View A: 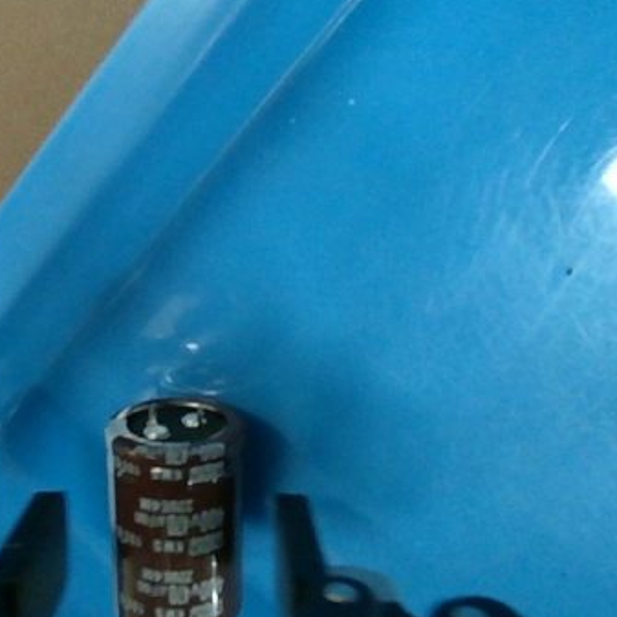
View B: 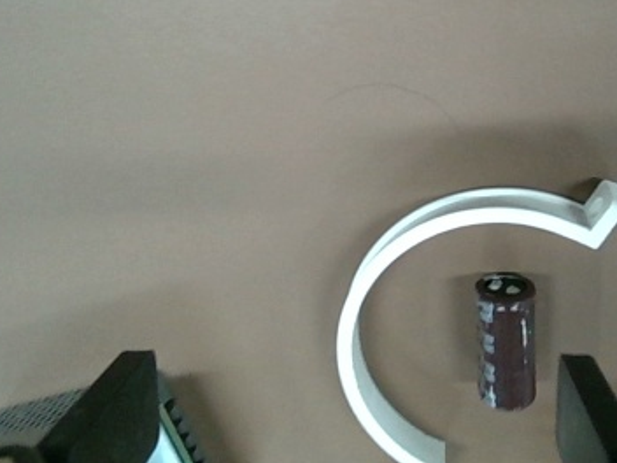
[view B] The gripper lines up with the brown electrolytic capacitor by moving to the right.
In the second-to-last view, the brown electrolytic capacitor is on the left.
